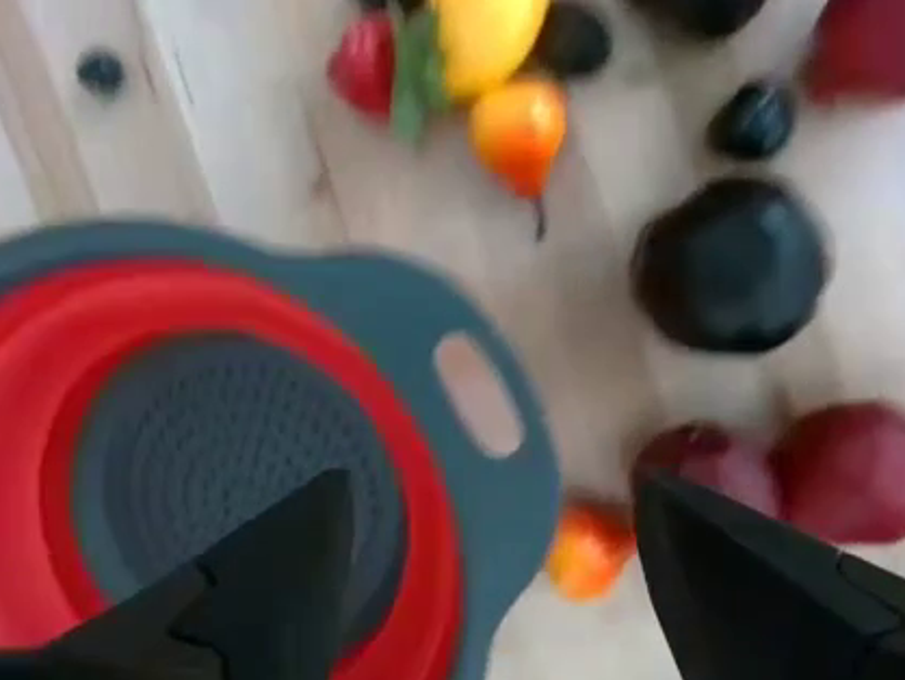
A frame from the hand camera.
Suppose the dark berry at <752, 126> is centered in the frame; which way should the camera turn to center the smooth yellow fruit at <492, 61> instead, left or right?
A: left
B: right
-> A: left
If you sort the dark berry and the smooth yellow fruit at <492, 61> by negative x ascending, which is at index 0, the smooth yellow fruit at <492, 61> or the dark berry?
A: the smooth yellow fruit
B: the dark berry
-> B: the dark berry
